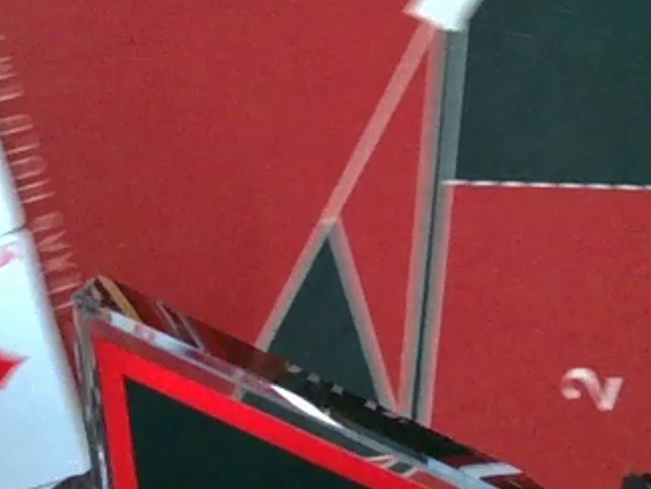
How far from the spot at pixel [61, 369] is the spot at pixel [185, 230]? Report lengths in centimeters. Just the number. 4.5
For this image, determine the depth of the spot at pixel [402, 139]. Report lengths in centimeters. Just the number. 19.5
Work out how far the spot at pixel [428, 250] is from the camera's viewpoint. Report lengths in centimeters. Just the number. 19.7
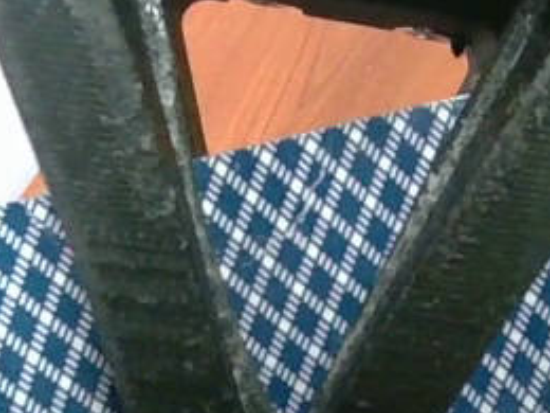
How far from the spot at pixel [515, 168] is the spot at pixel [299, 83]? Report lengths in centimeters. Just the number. 43.3
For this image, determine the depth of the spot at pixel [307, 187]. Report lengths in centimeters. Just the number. 7.5
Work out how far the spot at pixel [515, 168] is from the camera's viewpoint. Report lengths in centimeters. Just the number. 6.3
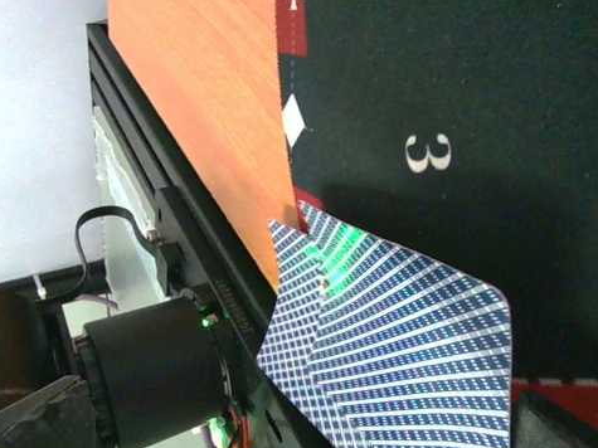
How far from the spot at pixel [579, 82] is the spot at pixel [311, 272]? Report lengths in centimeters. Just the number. 10.0
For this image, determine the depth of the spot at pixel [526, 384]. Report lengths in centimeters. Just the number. 10.2
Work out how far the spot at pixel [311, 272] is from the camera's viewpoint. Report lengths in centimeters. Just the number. 16.3
